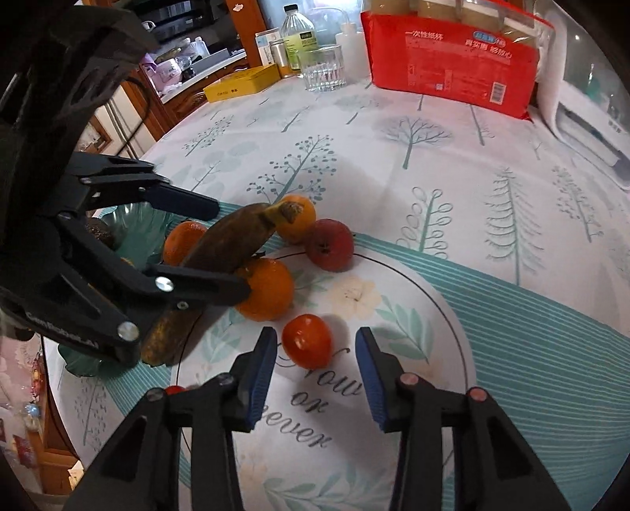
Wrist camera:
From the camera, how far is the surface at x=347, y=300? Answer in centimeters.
15.1cm

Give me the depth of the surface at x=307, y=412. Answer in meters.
0.121m

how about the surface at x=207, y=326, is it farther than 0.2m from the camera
no

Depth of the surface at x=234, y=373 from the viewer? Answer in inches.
3.3in

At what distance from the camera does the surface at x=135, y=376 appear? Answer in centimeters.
14.9cm

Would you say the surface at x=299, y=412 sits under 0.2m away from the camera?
yes

